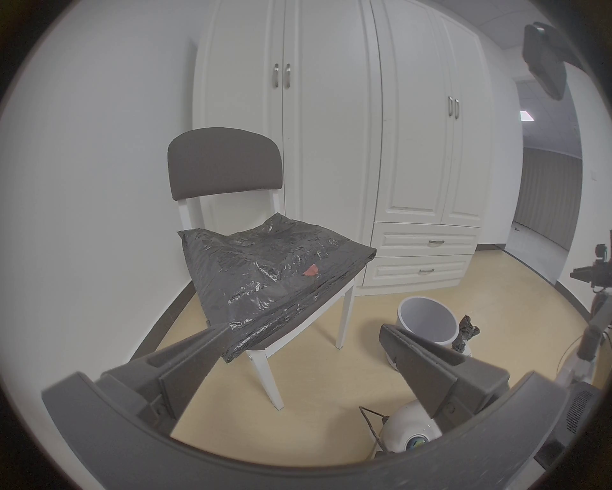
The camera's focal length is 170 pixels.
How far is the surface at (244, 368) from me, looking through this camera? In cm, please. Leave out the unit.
52.0
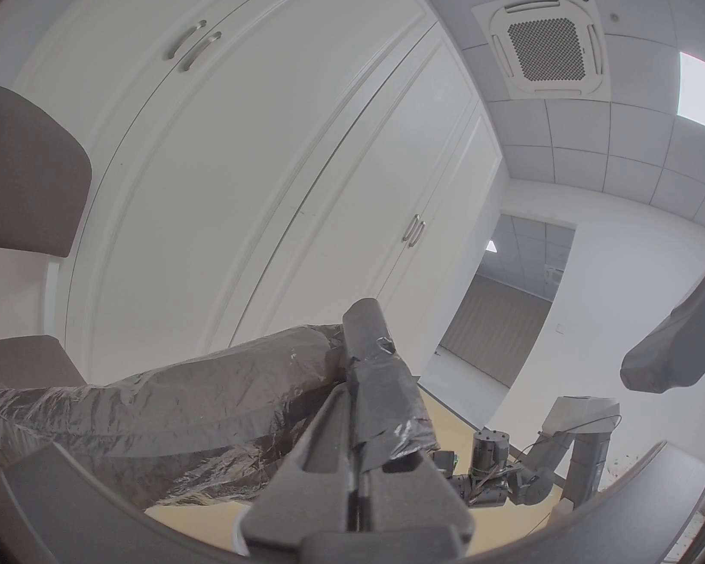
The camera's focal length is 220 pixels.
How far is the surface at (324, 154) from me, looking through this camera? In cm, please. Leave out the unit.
48.7
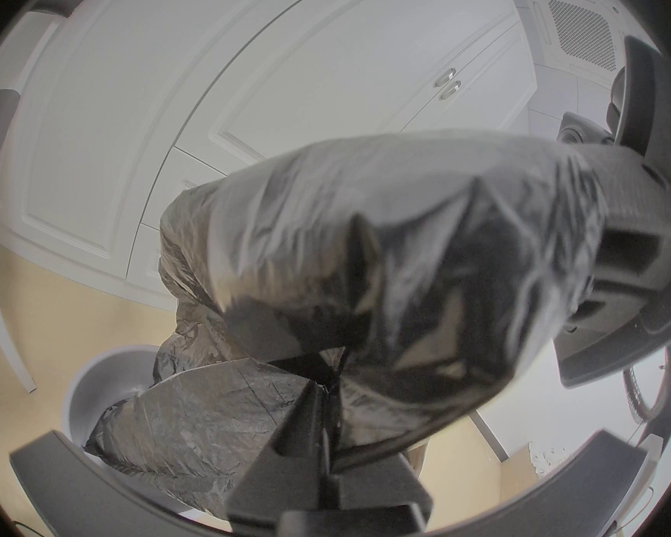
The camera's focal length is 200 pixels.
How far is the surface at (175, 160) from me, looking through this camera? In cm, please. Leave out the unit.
29.5
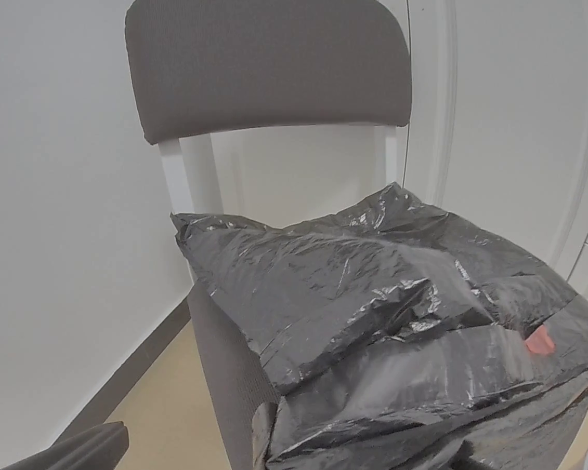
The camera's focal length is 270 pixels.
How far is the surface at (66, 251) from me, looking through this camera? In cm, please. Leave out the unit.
45.4
